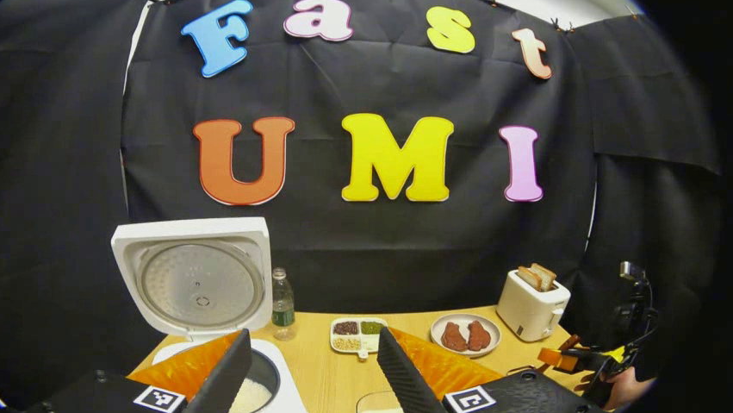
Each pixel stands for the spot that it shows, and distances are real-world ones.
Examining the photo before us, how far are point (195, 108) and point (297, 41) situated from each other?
1.390 ft

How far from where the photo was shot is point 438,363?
0.101m

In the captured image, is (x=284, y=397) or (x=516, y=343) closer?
(x=284, y=397)

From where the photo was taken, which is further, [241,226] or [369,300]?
[369,300]

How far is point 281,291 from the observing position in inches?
22.92

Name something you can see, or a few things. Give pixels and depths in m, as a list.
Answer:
- pale wooden table (327, 383): 0.455 m

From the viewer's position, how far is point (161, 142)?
713mm

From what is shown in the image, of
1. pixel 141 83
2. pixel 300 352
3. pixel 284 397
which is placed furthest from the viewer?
pixel 141 83

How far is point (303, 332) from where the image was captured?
637 mm

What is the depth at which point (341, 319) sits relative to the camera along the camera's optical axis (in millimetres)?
705

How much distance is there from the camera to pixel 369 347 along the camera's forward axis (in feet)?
1.899

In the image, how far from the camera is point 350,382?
0.463 metres

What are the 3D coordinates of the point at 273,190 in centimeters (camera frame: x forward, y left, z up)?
(81.8, 28.7, 5.9)

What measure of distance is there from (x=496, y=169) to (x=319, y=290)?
74.3cm

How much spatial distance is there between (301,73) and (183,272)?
0.741m

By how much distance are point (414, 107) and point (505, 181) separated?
0.402 m

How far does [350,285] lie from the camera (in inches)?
34.73

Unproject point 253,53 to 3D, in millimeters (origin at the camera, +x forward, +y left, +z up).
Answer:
(731, 353, 592)
